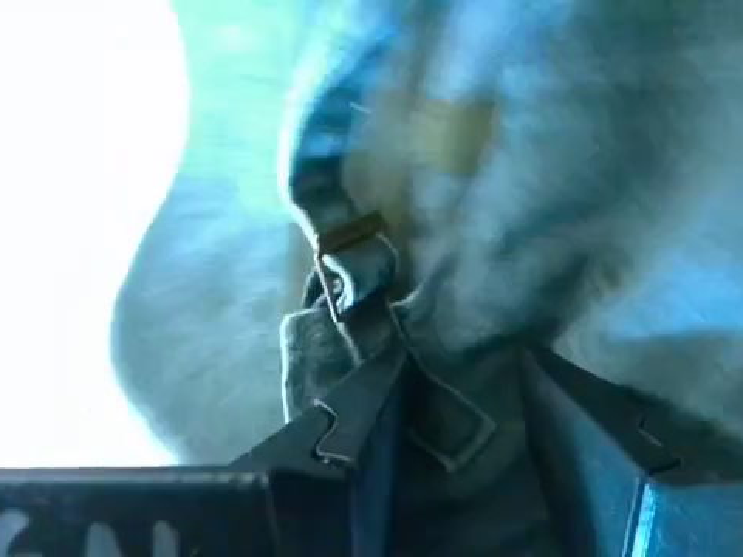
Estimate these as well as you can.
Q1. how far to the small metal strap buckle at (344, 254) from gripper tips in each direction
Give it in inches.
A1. left 1.1, up 0.9, forward 0.4

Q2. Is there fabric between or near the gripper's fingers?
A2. Yes, there is.

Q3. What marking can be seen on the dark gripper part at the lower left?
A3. It has partly visible pale lettering on it.

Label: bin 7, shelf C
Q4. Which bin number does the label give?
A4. Bin 7

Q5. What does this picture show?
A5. A close, blurry view of bluish-grey fabric with a strap and a metal buckle or slider, seen just beyond two dark gripper fingers.

